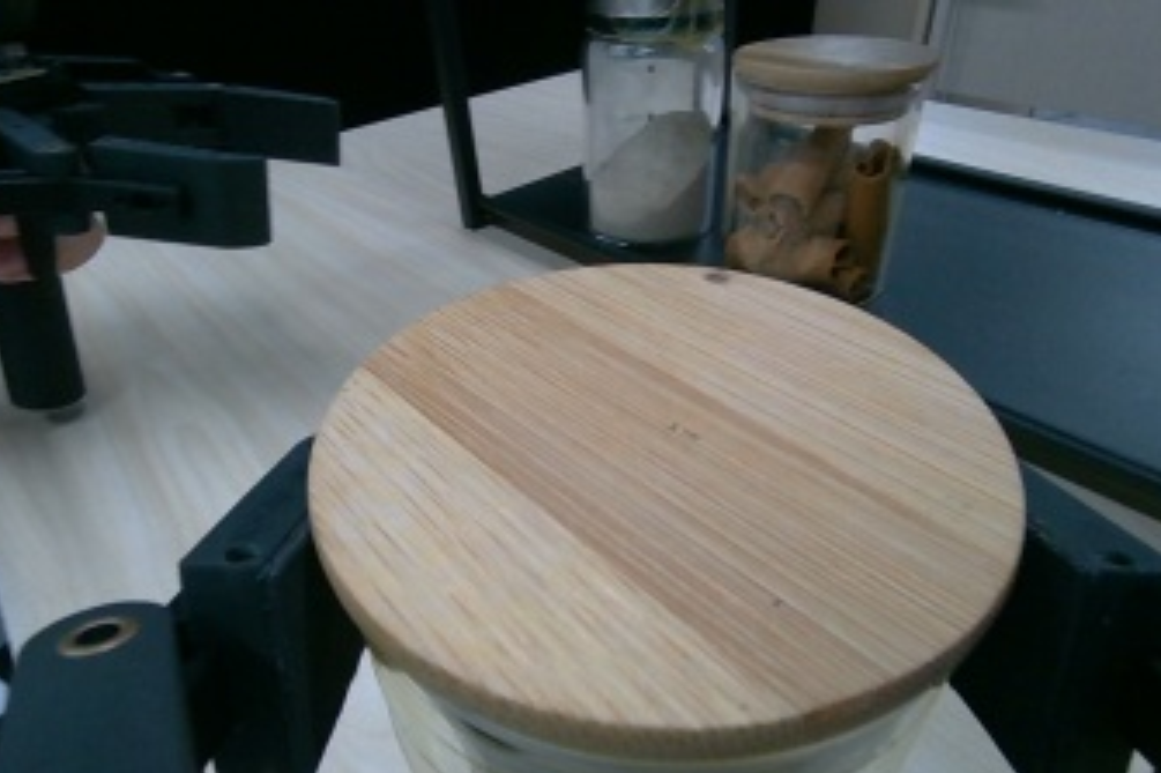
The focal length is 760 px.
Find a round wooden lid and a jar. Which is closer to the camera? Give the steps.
Round wooden lid: at (667, 480), depth ≈ 7.2 cm
Jar: at (656, 39), depth ≈ 33.4 cm
Compare the depths: 7.2 < 33.4
Closer to the camera: round wooden lid
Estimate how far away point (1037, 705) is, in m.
0.07
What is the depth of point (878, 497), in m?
0.07
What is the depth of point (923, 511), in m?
0.07
